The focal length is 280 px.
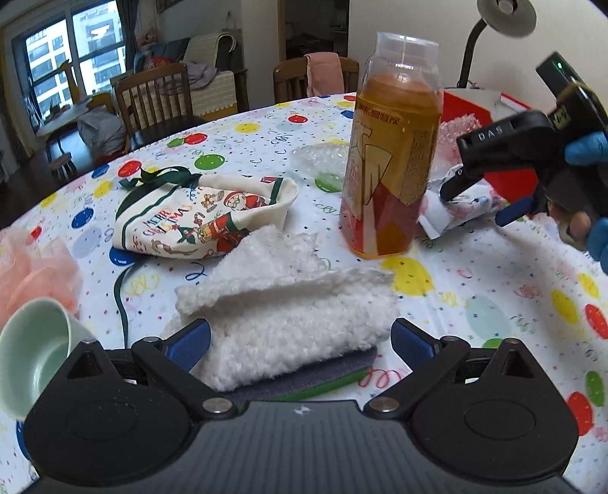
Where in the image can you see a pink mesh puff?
[34,269]

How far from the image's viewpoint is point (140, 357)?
7.8cm

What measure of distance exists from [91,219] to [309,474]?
390 mm

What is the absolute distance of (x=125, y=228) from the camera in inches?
9.56

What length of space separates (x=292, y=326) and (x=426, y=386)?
9.9 centimetres

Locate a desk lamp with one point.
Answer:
(505, 11)

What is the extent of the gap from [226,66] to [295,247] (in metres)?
1.973

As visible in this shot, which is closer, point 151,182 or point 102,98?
point 151,182

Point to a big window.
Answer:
[76,49]

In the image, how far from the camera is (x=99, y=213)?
0.307 m

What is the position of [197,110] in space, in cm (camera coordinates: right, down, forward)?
(-65.5, -90.6, 155.8)

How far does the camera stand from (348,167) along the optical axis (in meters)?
0.226

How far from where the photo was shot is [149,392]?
58 mm

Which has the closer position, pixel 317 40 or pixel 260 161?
pixel 260 161

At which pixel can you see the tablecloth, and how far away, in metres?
(494, 304), 0.210 metres

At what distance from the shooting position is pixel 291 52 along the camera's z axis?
285.8 cm

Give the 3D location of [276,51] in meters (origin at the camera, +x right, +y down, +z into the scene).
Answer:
(-0.181, -1.520, 1.749)

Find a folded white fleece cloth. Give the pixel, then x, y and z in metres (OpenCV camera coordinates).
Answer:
[288, 304], at (-0.007, 0.030, 0.164)

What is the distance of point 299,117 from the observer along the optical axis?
494mm

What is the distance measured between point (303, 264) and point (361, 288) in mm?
45

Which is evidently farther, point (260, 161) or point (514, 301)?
point (260, 161)

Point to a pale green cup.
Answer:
(34, 353)

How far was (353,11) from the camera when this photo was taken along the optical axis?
872 mm
